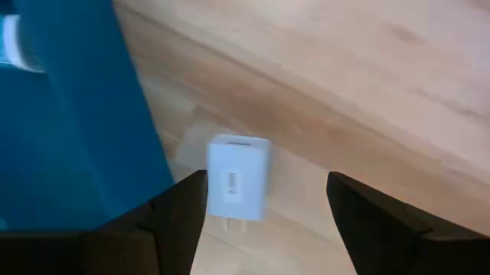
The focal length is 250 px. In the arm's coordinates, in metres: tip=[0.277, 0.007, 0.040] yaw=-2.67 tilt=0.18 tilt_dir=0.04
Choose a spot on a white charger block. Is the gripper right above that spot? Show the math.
White charger block: at (239, 153)
Going straight down, the gripper lands at: (273, 150)
Error right in the image ~ -0.018 m
Error up in the image ~ 0.002 m
Image right, in the arm's axes = (cos(yaw), sin(yaw)) = (cos(-2.67), sin(-2.67)) = (-0.891, -0.454)
Image up, in the arm's axes = (-sin(yaw), cos(yaw)) = (0.454, -0.891)
Move = error right * image right + error up * image up = -0.018 * (-0.891, -0.454) + 0.002 * (0.454, -0.891) = (0.017, 0.006) m
Target = tip + move = (0.277, 0.007) + (0.017, 0.006) = (0.294, 0.013) m
Distance to move = sqrt(0.017**2 + 0.006**2) = 0.018 m
Lined up (within 0.02 m)? 0.018 < 0.02, so yes
